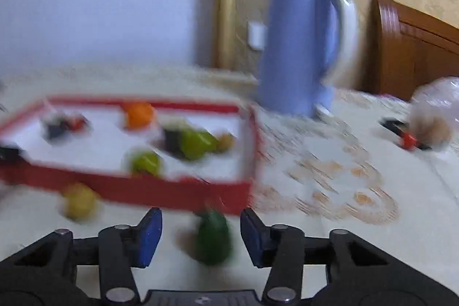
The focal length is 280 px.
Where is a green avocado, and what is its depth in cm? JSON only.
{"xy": [213, 237], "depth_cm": 16.3}
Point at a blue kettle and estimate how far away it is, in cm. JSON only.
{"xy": [311, 41], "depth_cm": 39.5}
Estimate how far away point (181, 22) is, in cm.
100.5
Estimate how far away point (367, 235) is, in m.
0.19
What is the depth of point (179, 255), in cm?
18.0
